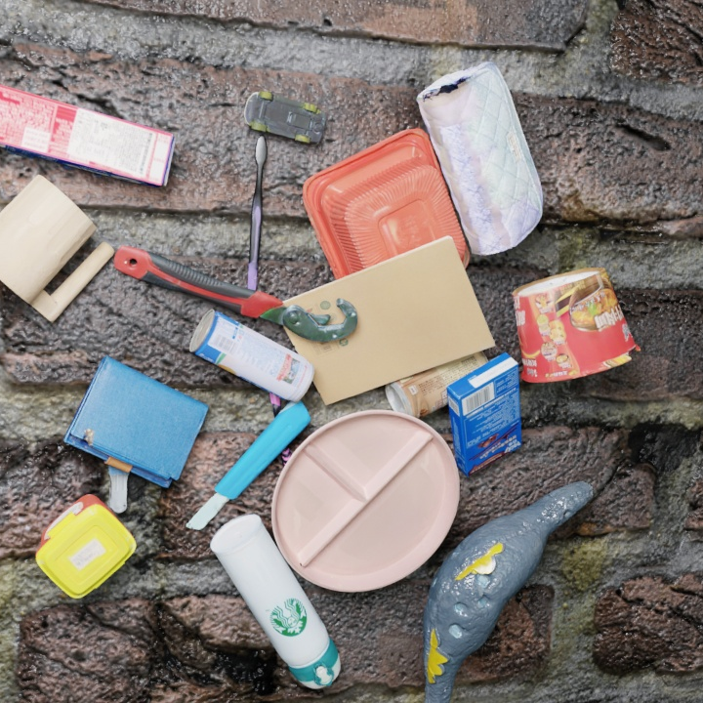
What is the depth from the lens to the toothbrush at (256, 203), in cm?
99.8
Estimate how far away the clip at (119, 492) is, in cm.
100.3
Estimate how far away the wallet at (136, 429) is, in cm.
98.4
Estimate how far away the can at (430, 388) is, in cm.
106.7
